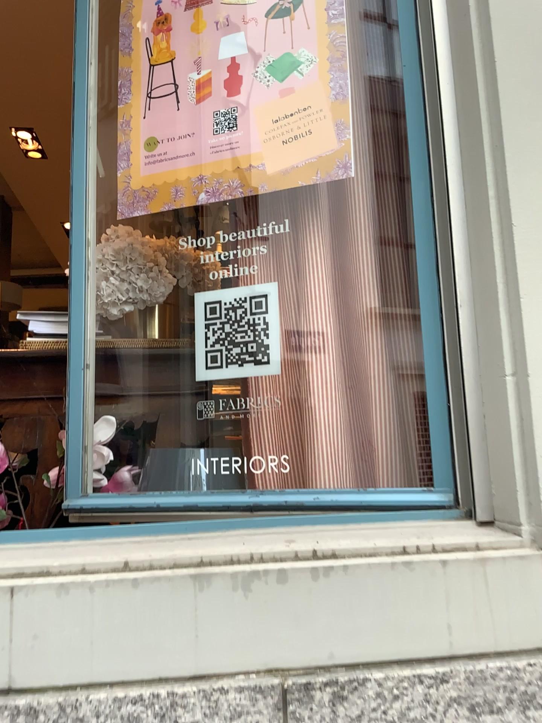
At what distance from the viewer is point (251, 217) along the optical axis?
150cm

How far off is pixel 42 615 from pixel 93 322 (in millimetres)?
955

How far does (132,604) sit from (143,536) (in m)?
0.11

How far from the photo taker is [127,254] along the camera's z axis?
65.8 inches

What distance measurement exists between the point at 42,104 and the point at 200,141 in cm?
298

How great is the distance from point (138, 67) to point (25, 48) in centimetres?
237

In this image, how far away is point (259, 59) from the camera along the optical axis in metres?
1.44

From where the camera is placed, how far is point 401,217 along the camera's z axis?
5.15 feet

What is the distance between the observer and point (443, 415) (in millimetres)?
1124

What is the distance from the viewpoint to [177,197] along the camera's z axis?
4.81 ft

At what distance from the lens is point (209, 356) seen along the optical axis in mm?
1365

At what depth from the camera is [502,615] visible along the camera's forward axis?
2.95 ft

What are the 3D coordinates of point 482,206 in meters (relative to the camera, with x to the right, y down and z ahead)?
(0.37, -0.26, 1.06)

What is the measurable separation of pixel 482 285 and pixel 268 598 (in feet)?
2.07

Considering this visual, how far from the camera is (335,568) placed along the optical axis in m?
0.89

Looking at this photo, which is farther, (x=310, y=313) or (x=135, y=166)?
(x=135, y=166)

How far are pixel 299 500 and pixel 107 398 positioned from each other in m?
0.76

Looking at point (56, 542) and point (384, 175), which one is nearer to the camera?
point (56, 542)

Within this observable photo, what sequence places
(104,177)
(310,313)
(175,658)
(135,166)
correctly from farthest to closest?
(104,177)
(135,166)
(310,313)
(175,658)

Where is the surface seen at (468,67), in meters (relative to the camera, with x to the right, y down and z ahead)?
(0.36, -0.52, 1.10)

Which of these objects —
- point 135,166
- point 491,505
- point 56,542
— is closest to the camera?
point 56,542

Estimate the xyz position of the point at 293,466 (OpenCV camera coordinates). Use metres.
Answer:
(0.06, 0.26, 1.41)

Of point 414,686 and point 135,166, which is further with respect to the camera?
point 135,166
